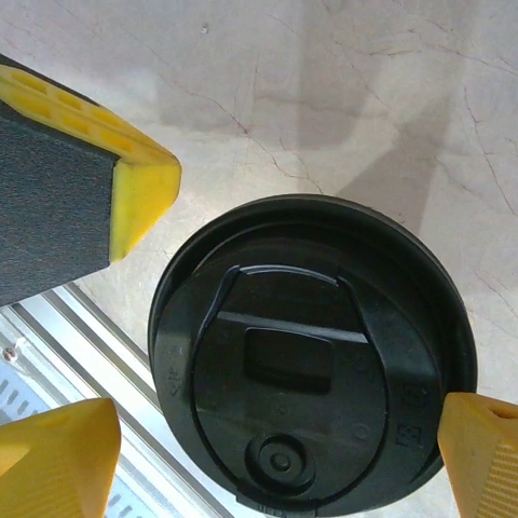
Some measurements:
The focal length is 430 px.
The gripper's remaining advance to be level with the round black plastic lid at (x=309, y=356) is 0.012 m.
